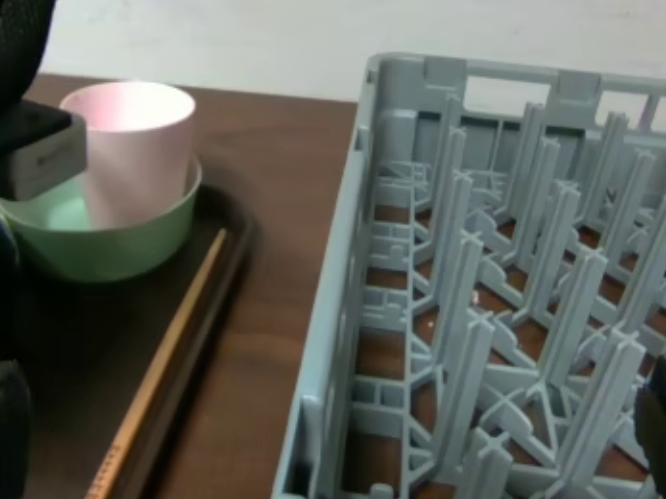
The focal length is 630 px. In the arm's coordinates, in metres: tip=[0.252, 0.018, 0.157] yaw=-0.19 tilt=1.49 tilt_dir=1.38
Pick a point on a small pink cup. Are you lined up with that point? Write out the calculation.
Small pink cup: at (152, 146)
Spot straight below the gripper: below the picture
Offset right in the picture ≈ -0.093 m
Offset up in the picture ≈ 0.241 m
Picture right, in the arm's axes = (cos(yaw), sin(yaw)) = (cos(-0.19), sin(-0.19)) = (0.982, -0.189)
Picture up, in the arm's axes = (-sin(yaw), cos(yaw)) = (0.189, 0.982)
Move = offset right * picture right + offset up * picture up = -0.093 * (0.982, -0.189) + 0.241 * (0.189, 0.982) = (-0.046, 0.254) m
New position = tip + move = (0.252, 0.018) + (-0.046, 0.254) = (0.206, 0.272) m
Distance to move = sqrt((-0.046)^2 + 0.254^2) = 0.258 m
Lined up (within 0.02 m)? 0.258 >= 0.02, so no
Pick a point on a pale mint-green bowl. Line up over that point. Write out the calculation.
Pale mint-green bowl: at (81, 254)
Spot straight below the gripper: below the picture
Offset right in the picture ≈ -0.127 m
Offset up in the picture ≈ 0.206 m
Picture right, in the arm's axes = (cos(yaw), sin(yaw)) = (cos(-0.19), sin(-0.19)) = (0.982, -0.189)
Picture up, in the arm's axes = (-sin(yaw), cos(yaw)) = (0.189, 0.982)
Move = offset right * picture right + offset up * picture up = -0.127 * (0.982, -0.189) + 0.206 * (0.189, 0.982) = (-0.086, 0.226) m
New position = tip + move = (0.252, 0.018) + (-0.086, 0.226) = (0.166, 0.244) m
Distance to move = sqrt((-0.086)^2 + 0.226^2) = 0.242 m
Lined up to begin with (within 0.02 m)? 0.242 >= 0.02, so no
